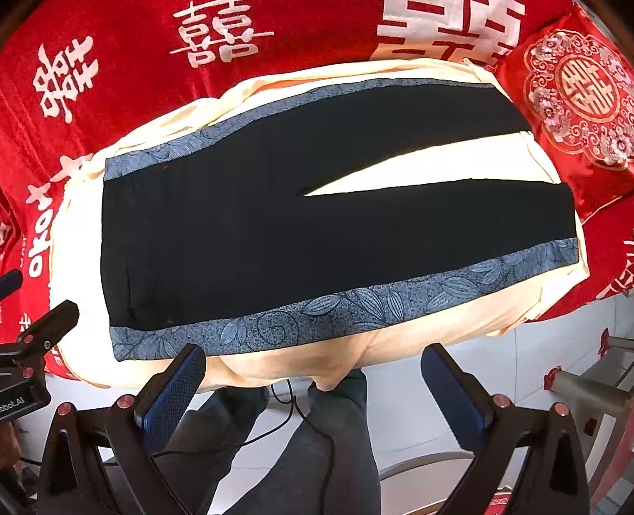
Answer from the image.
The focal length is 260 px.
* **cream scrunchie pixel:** cream scrunchie not found
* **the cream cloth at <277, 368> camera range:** 34 cm
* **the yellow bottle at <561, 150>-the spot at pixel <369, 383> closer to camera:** not found
